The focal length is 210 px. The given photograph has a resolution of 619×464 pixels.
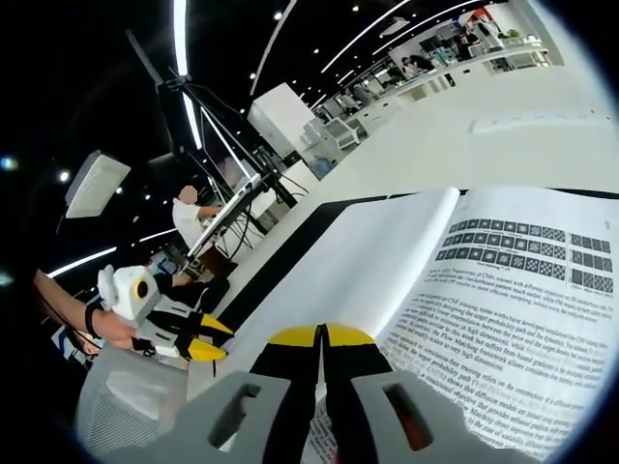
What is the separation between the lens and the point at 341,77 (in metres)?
4.231

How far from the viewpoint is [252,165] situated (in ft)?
1.563

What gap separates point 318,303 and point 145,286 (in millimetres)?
225

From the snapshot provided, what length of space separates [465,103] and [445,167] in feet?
1.046

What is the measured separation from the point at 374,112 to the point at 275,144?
277.7cm

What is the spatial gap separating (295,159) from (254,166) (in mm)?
4005

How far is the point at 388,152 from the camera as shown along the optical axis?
386mm

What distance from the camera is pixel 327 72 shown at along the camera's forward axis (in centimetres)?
411.1

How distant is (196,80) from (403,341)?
152.28 inches

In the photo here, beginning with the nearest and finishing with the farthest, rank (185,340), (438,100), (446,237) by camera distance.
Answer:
(446,237) < (185,340) < (438,100)

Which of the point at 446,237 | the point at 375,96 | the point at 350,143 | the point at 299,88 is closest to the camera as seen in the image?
the point at 446,237

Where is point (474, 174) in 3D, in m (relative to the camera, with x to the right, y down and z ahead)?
(0.157, -0.063, 0.153)

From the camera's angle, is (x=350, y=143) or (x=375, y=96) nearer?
(x=350, y=143)

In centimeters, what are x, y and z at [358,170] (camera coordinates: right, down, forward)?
(8.9, -14.4, 42.2)

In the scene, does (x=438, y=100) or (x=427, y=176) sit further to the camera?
(x=438, y=100)

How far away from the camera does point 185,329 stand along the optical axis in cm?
21.1

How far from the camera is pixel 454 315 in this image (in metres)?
0.080

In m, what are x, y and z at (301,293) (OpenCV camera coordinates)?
(-0.017, 0.060, 0.208)

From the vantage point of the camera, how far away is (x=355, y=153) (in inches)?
23.35

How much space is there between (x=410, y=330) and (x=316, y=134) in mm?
3855

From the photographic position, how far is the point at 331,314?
151 millimetres

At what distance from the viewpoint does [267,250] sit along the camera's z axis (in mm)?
425

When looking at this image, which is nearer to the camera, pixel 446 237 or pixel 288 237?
pixel 446 237
